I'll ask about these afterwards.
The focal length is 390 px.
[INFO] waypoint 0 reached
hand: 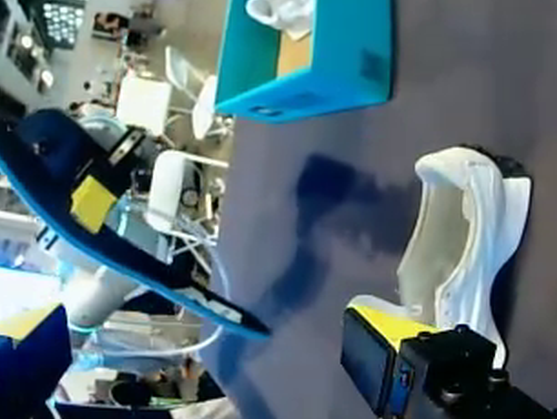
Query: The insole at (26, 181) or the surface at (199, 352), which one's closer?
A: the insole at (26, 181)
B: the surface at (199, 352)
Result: A
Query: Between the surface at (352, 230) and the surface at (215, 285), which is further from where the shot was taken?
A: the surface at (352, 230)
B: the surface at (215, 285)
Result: B
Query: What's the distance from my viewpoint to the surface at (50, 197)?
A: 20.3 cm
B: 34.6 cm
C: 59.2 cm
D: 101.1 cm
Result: A
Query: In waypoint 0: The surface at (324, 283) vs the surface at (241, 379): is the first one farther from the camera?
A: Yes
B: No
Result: B
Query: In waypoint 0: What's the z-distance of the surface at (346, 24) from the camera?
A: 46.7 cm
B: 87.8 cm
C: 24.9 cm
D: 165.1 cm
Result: A
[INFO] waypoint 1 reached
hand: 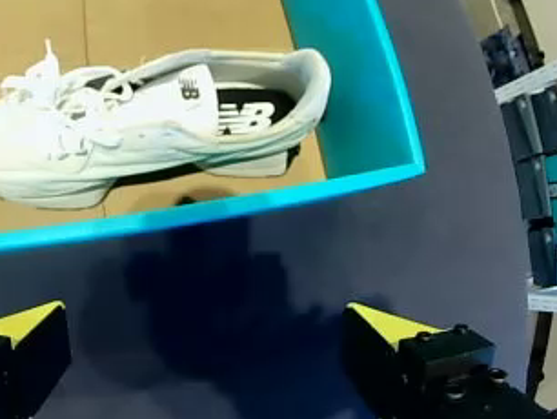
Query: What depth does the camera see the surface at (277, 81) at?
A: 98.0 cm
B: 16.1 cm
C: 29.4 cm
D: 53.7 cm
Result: C
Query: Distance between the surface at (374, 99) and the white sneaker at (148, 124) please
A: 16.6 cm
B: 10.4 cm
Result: A
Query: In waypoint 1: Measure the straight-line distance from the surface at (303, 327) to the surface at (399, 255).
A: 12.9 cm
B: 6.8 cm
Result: A
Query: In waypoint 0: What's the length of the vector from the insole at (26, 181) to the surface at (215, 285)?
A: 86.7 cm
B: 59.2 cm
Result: A
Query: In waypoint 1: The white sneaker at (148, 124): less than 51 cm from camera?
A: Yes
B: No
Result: A
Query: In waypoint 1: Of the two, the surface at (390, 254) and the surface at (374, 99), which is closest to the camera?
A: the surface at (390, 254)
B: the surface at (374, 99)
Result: B
